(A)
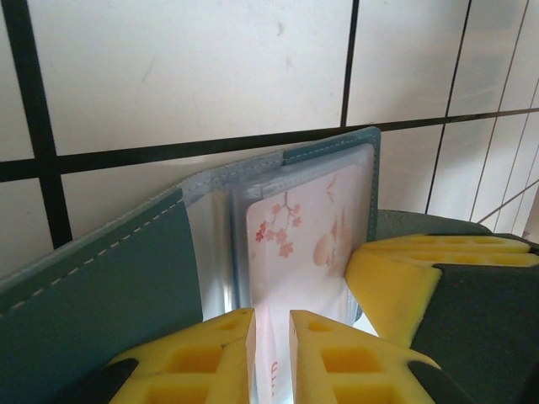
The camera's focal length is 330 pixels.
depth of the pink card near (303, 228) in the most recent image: 113 millimetres
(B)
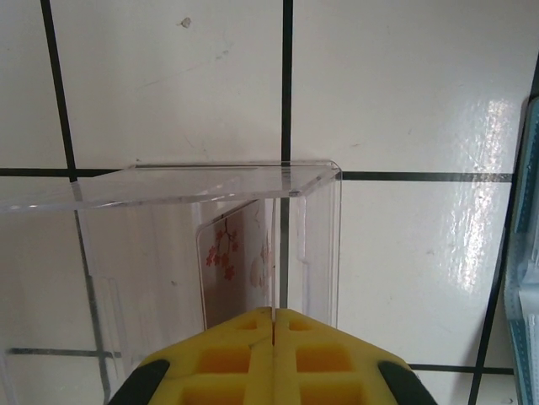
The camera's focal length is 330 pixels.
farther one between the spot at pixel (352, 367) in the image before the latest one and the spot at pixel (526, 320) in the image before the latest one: the spot at pixel (526, 320) in the image before the latest one
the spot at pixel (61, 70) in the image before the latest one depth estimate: 65 millimetres
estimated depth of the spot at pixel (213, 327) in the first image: 77 millimetres
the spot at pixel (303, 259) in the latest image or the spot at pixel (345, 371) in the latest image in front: the spot at pixel (345, 371) in the latest image
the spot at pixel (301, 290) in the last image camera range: 162 millimetres
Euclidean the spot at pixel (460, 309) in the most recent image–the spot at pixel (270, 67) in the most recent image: 143 millimetres
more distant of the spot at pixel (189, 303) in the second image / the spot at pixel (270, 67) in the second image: the spot at pixel (189, 303) in the second image
